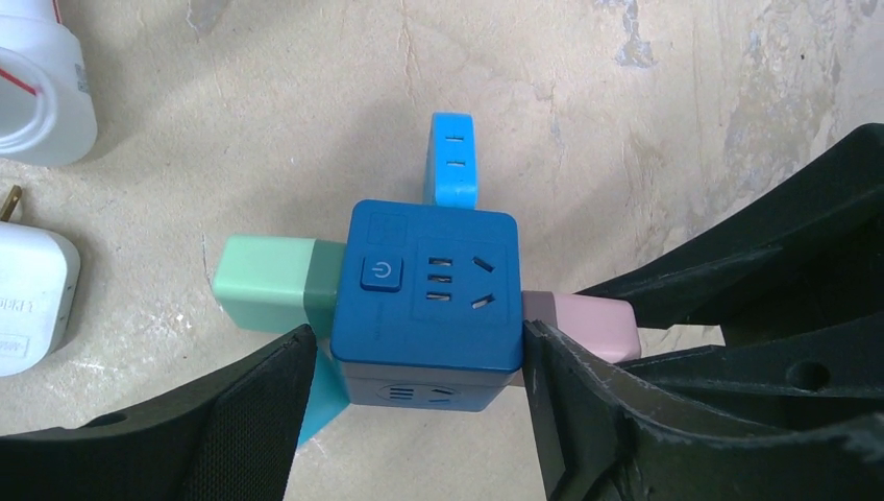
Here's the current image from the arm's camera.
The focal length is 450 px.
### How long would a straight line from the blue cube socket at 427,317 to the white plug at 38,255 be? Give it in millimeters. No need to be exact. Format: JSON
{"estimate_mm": 151}

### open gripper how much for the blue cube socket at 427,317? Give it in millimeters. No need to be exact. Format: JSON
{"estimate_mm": 58}

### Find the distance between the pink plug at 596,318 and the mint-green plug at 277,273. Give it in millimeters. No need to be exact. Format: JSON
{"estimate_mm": 112}

